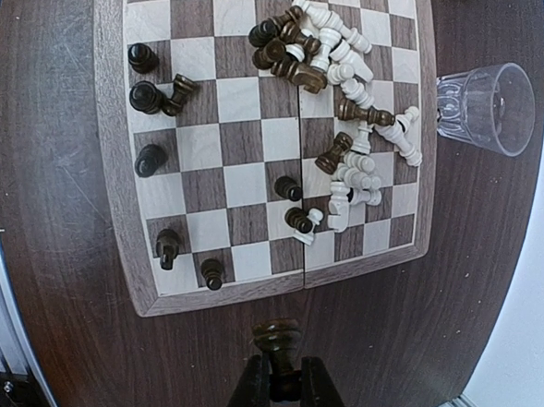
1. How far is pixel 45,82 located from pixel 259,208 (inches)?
Straight line: 8 inches.
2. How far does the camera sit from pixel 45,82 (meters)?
Roughly 0.18 meters from the viewpoint.
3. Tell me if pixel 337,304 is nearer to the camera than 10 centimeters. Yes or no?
no
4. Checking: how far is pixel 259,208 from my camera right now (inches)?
Looks like 9 inches.
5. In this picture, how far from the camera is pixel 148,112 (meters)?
0.18 meters.
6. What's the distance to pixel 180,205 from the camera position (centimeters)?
That's 22 centimeters.
